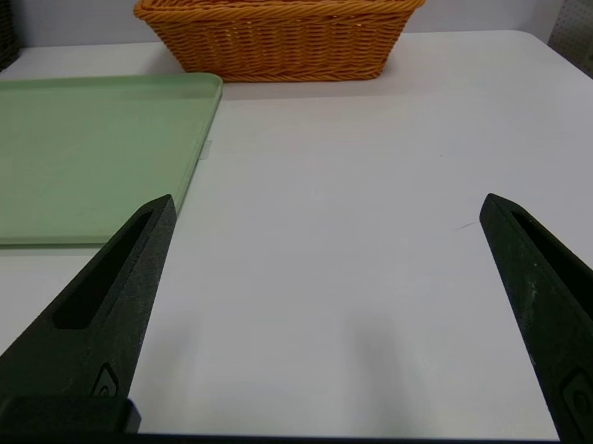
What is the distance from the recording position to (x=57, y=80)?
1.503 ft

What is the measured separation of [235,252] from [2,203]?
19.4 cm

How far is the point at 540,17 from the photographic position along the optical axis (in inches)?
21.79

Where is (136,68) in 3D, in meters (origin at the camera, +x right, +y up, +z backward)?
(-0.204, 0.197, -0.508)

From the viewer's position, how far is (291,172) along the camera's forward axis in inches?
12.64

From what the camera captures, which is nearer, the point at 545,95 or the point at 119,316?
the point at 119,316

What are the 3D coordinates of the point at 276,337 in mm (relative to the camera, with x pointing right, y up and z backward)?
(-11, -60, -209)

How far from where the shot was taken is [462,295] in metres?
0.225

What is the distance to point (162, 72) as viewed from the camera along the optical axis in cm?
49.4

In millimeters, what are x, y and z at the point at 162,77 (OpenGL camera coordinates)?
(-152, 164, -452)

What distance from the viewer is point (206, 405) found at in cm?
18.3

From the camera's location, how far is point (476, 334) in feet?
0.677

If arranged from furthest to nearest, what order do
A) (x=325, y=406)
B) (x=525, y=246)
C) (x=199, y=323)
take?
1. (x=199, y=323)
2. (x=325, y=406)
3. (x=525, y=246)

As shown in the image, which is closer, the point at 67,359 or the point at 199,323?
the point at 67,359

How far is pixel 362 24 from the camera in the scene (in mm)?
386

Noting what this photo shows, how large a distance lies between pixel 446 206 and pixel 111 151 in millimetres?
283

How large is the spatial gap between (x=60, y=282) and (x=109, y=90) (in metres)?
0.284

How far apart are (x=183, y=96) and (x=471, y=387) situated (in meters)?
0.382

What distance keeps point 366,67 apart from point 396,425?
1.201 feet

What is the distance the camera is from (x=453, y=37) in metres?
0.543

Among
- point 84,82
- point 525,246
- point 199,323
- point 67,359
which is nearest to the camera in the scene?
point 67,359

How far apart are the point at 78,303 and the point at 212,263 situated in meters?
0.172

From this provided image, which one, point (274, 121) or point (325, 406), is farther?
point (274, 121)
